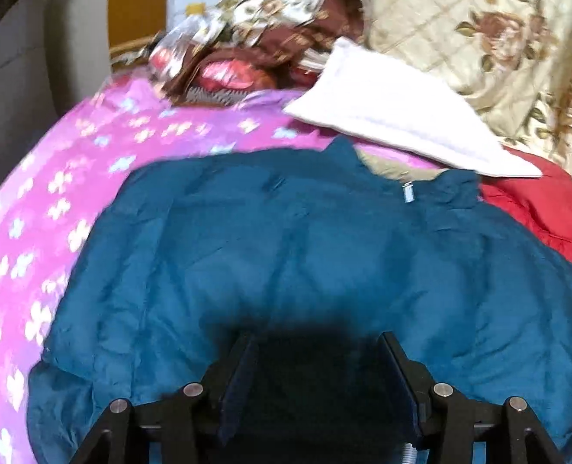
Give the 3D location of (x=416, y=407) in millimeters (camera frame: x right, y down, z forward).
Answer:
(38, 51, 59)

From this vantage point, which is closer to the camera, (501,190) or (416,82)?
(501,190)

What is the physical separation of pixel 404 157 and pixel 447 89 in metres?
0.288

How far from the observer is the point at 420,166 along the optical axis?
0.361 meters

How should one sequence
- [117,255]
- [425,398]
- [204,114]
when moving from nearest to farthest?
[425,398] → [117,255] → [204,114]

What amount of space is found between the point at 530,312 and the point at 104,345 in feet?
0.895

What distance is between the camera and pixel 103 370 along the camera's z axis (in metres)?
0.118

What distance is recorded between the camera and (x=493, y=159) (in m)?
0.356

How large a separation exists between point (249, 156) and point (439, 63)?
745mm

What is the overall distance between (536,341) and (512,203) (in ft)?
1.041

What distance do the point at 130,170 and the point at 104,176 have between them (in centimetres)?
4.2

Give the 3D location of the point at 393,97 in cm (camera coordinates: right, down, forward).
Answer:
(19.1, -26.1, 42.9)

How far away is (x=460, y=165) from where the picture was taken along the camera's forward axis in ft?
1.117

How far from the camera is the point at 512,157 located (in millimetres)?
354

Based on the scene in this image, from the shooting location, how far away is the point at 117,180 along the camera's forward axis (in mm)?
289

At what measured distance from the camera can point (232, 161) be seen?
224 mm

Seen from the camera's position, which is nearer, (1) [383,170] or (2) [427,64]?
(1) [383,170]

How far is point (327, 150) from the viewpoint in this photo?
0.984 ft

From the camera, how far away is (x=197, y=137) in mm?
359

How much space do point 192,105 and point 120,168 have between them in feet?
1.070

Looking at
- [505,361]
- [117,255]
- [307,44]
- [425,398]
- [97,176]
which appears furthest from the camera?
[307,44]

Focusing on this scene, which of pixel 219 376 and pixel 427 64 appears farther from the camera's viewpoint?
pixel 427 64

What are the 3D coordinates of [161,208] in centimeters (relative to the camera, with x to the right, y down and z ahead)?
(-9.1, -2.0, 18.0)
